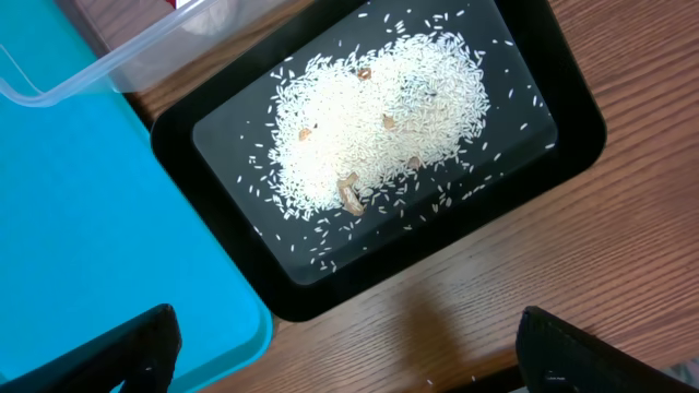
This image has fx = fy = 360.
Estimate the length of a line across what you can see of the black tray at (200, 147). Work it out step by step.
Actual size: about 27.6 cm
Opposite edges: (205, 220), (557, 27)
Size in the image = sqrt((557 - 205)^2 + (220 - 27)^2) = 401 px
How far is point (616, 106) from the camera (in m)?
0.267
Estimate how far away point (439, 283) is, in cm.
31.1
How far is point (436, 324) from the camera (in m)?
0.322
